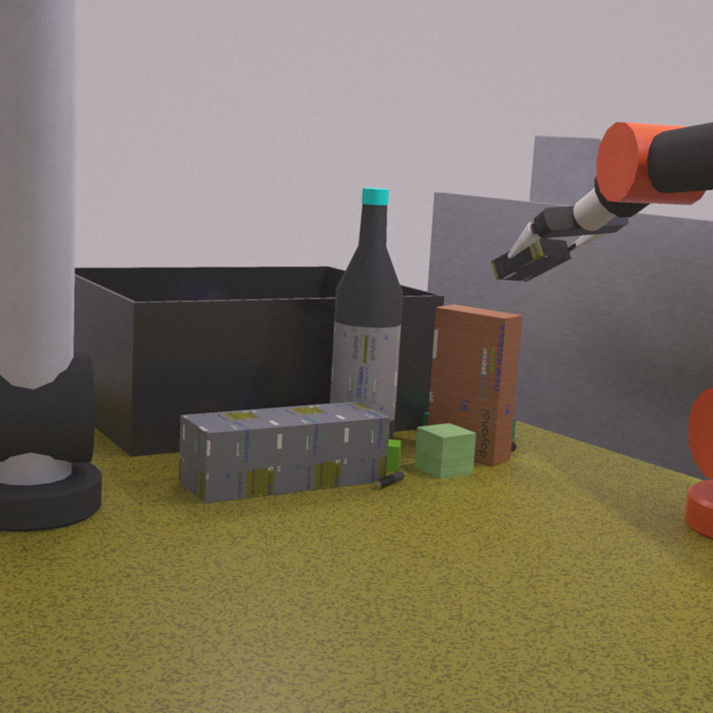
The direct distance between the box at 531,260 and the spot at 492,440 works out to thirty-three centimetres.
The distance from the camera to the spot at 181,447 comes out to one hundred eleven centimetres.
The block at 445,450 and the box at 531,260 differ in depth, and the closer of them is the block.
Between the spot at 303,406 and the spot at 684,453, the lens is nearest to the spot at 303,406.
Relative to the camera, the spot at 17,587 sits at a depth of eighty-four centimetres.
